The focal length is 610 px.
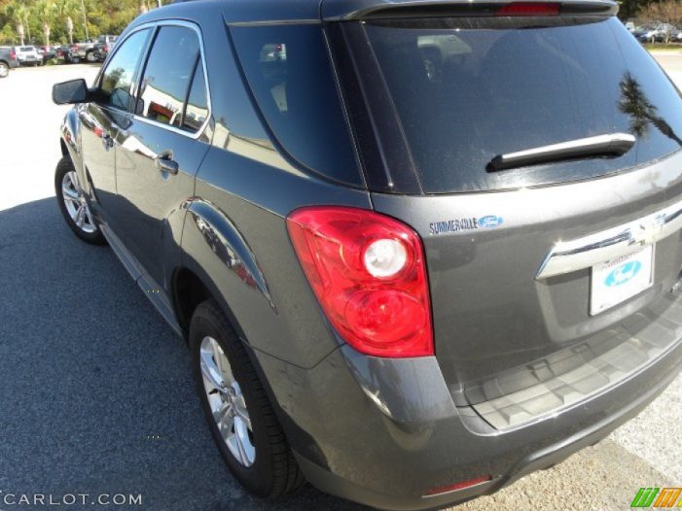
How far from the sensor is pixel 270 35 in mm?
2052

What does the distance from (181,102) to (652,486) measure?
2.46 m

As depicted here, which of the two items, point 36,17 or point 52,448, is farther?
point 36,17

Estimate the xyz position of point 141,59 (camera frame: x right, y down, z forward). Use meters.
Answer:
(-1.07, -1.05, 3.23)

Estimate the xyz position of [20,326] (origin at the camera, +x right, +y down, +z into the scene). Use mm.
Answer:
(-1975, 440, 3760)

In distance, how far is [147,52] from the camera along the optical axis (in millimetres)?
3157

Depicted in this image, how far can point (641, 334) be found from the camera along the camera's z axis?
6.84 ft

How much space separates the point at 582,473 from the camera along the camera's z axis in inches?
96.1

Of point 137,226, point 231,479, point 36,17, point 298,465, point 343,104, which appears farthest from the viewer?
point 36,17

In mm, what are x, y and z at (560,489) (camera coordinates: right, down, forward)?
(851, 905, 2367)

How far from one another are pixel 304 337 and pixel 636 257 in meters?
1.12

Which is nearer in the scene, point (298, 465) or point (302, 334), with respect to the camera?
point (302, 334)

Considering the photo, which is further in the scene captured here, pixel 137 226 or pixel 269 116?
pixel 137 226

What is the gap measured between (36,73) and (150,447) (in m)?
34.6

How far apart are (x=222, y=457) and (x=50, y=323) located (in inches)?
73.7

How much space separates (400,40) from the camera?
1.79m

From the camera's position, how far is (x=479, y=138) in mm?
1717

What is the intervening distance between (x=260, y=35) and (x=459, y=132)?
0.86m

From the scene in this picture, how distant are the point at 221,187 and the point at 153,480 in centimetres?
125

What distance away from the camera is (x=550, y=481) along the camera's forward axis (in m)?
2.41

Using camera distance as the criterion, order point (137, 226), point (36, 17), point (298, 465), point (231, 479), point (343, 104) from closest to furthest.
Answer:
point (343, 104), point (298, 465), point (231, 479), point (137, 226), point (36, 17)

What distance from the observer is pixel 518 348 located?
178cm

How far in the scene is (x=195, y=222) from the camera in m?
2.31
